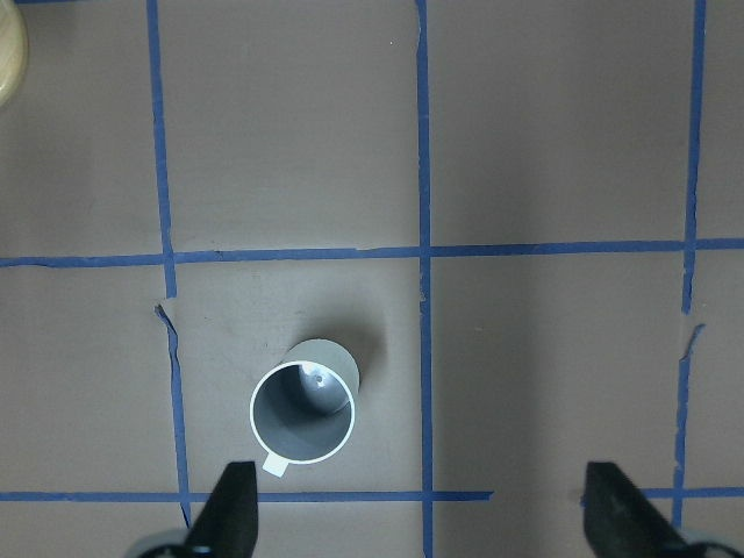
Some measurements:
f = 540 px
- fingertip plane to the cup at x=303, y=406: 13.7 inches
- left or right the cup at x=303, y=406: left
